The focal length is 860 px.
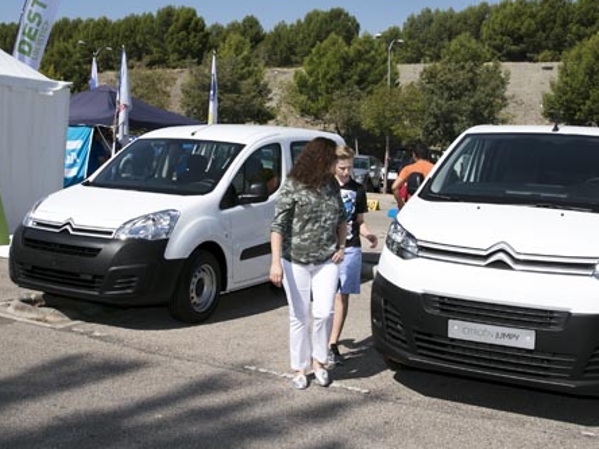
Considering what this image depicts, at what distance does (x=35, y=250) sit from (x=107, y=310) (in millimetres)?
1008

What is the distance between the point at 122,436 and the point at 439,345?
1.91m

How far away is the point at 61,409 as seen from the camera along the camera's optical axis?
209 inches

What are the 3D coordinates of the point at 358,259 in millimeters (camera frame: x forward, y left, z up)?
(6640, -450, -267)

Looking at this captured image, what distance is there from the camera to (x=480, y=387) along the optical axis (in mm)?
6116

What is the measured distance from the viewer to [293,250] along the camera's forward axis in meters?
5.74

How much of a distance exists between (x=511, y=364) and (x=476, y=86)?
146 feet

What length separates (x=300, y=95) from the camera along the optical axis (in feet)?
203

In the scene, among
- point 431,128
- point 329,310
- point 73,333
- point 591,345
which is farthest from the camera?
point 431,128

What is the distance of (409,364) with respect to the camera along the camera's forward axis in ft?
17.5

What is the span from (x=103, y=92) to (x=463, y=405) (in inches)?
768

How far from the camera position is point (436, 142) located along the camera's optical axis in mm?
48870

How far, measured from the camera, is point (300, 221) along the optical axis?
5.70 meters

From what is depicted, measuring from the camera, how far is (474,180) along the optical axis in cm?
630

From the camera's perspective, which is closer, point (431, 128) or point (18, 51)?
point (18, 51)

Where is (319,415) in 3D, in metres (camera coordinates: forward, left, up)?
(5.36, -0.12, -1.17)

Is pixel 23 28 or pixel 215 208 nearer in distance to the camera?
pixel 215 208

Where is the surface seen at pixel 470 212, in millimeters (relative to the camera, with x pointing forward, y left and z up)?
(5674, -1121, 81)

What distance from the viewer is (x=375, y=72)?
205 ft

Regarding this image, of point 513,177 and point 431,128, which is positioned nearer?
point 513,177

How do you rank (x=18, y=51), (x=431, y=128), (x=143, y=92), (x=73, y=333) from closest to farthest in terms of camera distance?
(x=73, y=333) < (x=18, y=51) < (x=431, y=128) < (x=143, y=92)

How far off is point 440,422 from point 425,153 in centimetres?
513

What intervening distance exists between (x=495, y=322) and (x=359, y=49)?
58.8m
